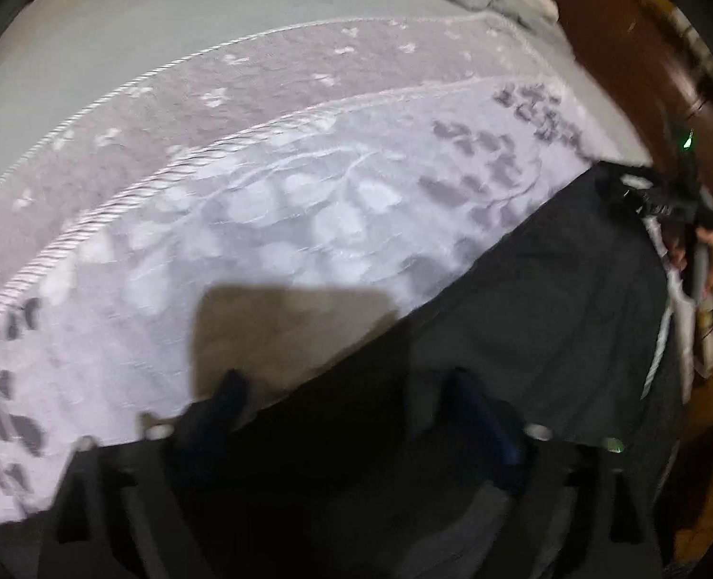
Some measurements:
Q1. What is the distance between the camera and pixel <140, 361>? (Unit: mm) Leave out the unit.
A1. 95

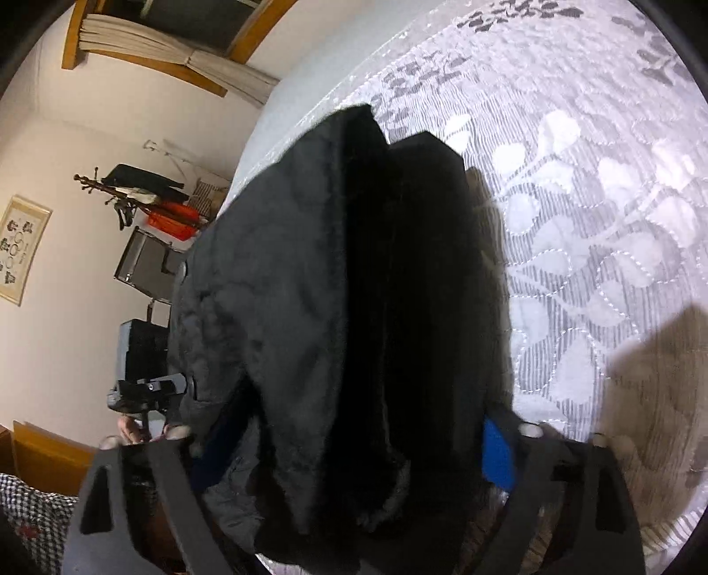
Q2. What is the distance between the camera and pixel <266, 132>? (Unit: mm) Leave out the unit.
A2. 786

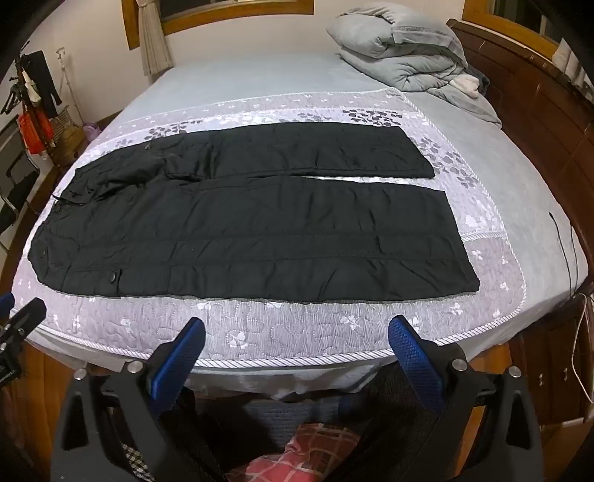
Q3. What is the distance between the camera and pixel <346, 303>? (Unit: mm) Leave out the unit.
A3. 275

